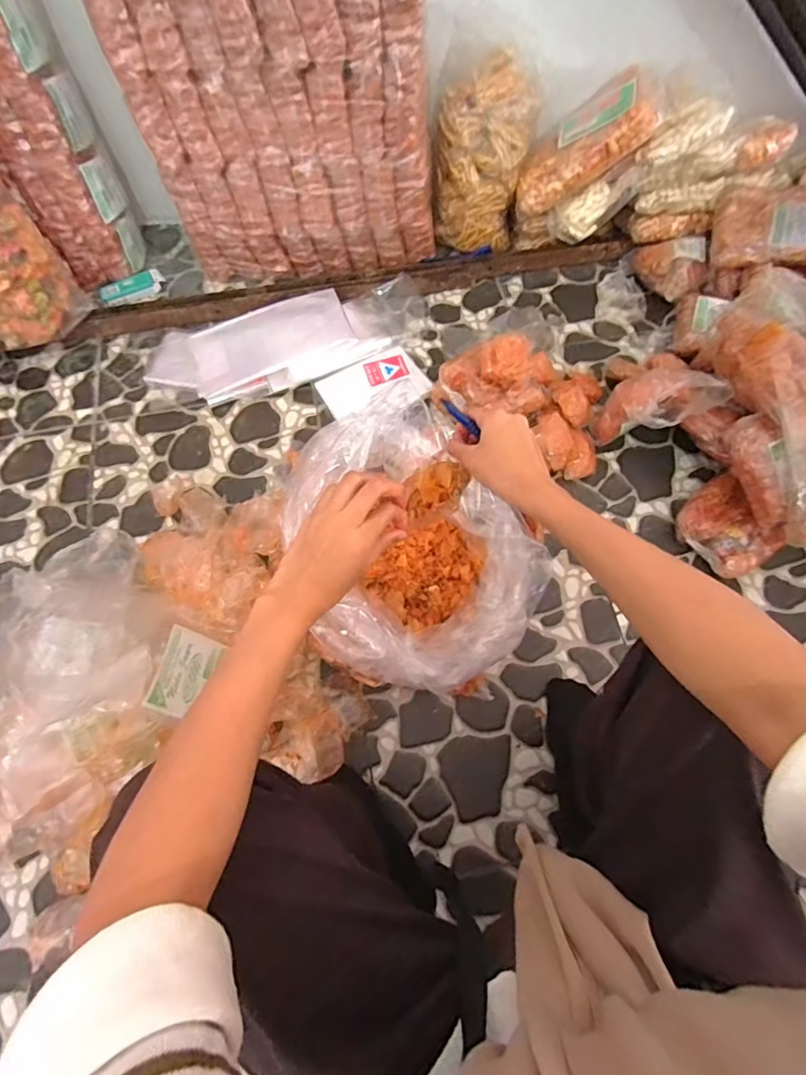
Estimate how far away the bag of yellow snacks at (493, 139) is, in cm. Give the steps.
Endpoints: (502, 41), (460, 253)
Actual span ≈ 39.0 cm
Span in the image = √((502 - 460)² + (253 - 41)²) = 216 px
Focal length ≈ 510 px
Depth = focal length · actual span / span in the image = 510 · 39.0 / 216 = 92.1 cm
